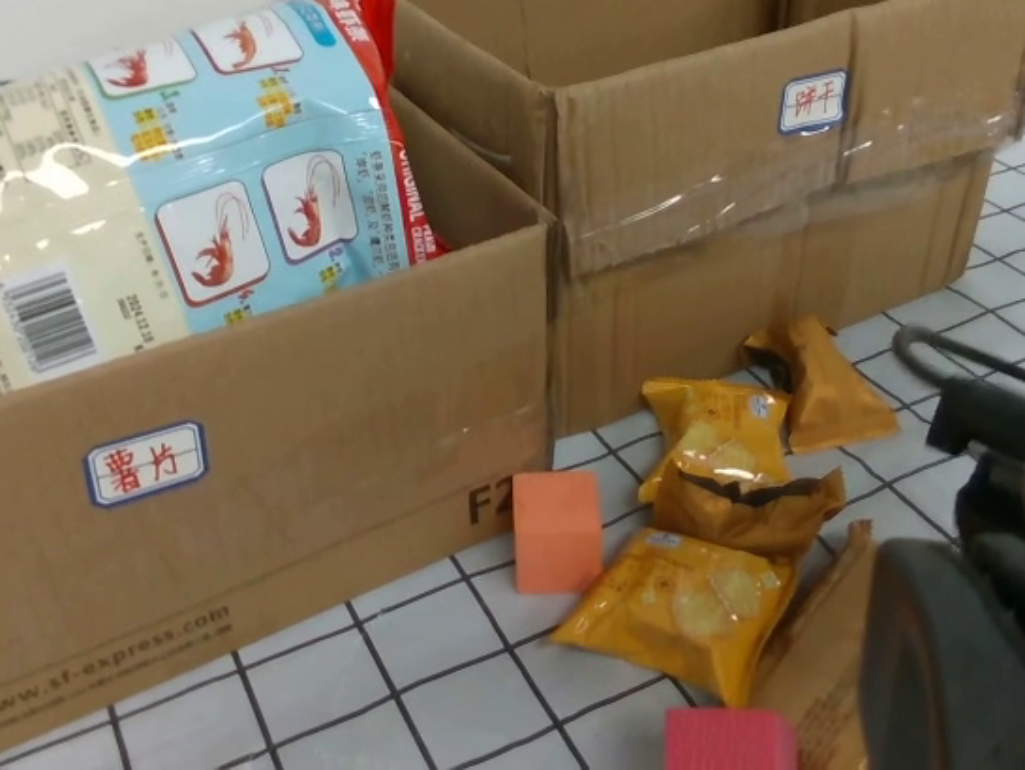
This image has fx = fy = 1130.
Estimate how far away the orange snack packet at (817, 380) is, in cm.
56.5
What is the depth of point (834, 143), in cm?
52.5
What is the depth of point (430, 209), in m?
0.530
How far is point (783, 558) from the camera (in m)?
0.464
